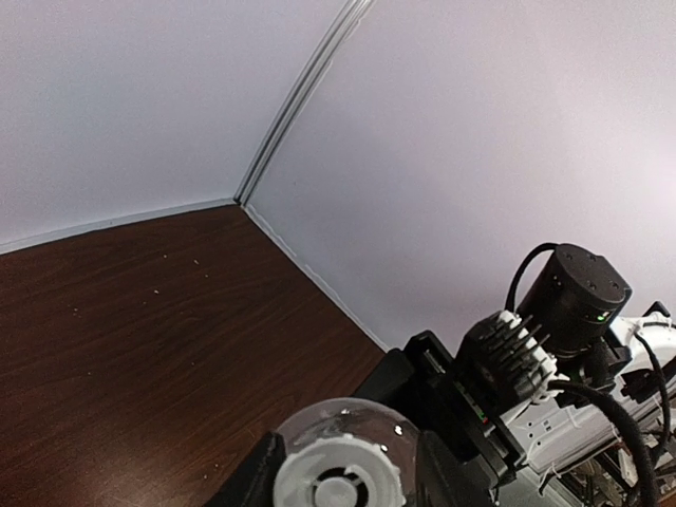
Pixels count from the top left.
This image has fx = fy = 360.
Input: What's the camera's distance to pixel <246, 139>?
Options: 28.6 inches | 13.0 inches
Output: 28.6 inches
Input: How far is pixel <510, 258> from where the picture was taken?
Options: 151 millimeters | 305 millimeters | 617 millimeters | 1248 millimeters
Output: 617 millimeters
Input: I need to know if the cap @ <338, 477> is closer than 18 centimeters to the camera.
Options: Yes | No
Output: Yes
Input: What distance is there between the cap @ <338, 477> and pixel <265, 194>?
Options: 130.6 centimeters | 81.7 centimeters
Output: 81.7 centimeters
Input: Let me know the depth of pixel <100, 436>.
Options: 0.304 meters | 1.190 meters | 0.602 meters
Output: 0.304 meters
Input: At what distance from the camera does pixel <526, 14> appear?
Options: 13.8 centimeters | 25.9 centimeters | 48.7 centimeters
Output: 48.7 centimeters
